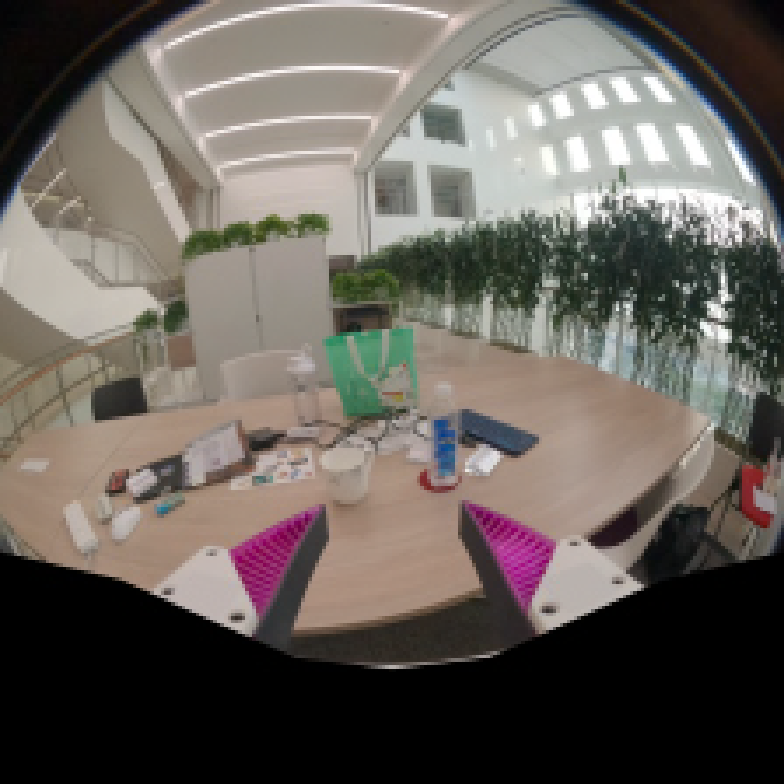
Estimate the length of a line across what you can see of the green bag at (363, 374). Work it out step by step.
Actual size: about 25.1 cm
Edge pixels: (333, 378), (413, 368)
Apparent size = sqrt((413 - 333)^2 + (378 - 368)^2) = 81 px
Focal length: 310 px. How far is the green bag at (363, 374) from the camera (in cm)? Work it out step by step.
Depth = focal length * actual size / apparent size = 310 * 25.1 / 81 = 96.1 cm
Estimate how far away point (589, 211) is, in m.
1.90
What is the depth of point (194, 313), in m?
2.62
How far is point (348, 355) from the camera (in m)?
0.92
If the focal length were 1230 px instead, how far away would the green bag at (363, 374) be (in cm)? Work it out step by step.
Depth = focal length * actual size / apparent size = 1230 * 25.1 / 81 = 381.1 cm
